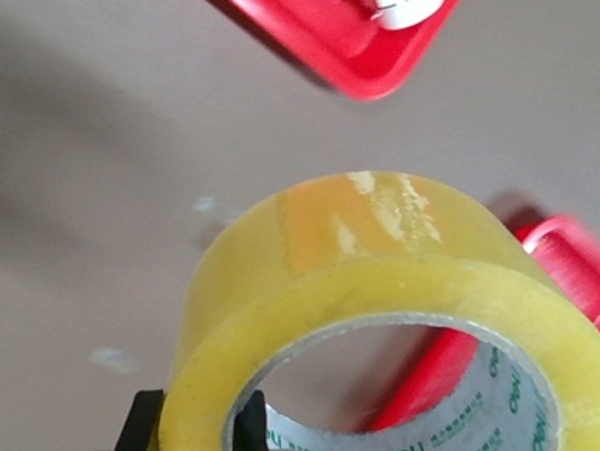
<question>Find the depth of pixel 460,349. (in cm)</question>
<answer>approx. 59.6 centimetres</answer>
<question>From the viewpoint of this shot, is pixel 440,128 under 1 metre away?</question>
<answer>yes</answer>
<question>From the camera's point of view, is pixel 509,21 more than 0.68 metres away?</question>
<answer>no</answer>
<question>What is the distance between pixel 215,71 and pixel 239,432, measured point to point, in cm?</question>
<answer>approx. 28.6 centimetres</answer>
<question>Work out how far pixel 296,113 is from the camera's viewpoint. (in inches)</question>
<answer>approx. 16.7 inches</answer>
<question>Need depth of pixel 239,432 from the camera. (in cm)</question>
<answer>approx. 13.8 centimetres</answer>
